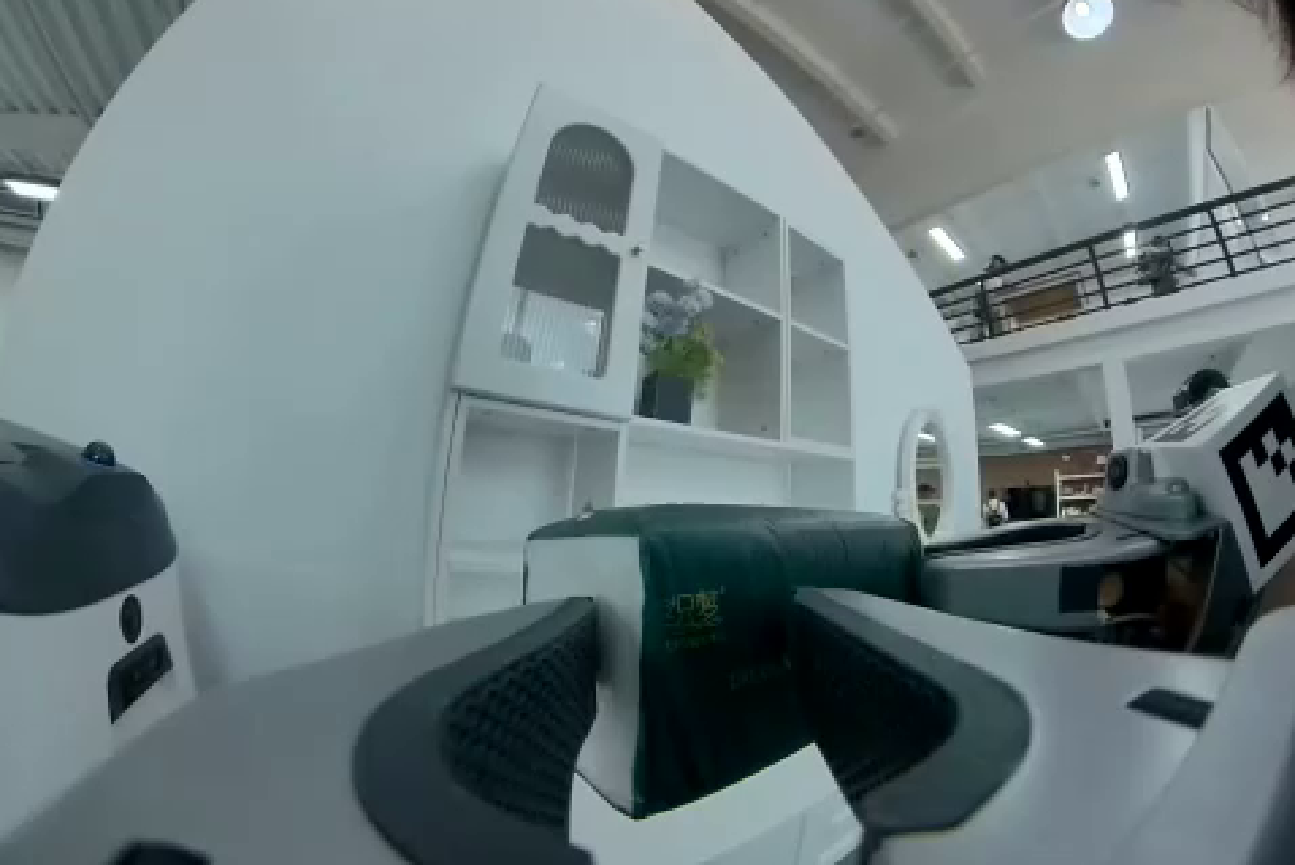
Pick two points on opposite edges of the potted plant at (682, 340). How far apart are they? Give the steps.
Actual span ≈ 26.6 cm
Opposite edges: (680, 421), (684, 291)
Apparent span = √((684 - 680)² + (421 - 291)²) = 130 px
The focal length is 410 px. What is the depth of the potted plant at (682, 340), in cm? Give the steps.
Distance = focal length × actual span / apparent span = 410 × 26.6 / 130 = 83.9 cm
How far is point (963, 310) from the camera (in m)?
4.083
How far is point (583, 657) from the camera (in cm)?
10.0
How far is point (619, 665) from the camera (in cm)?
10.0
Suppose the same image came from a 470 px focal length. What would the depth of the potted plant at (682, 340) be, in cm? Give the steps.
Distance = focal length × actual span / apparent span = 470 × 26.6 / 130 = 96.2 cm
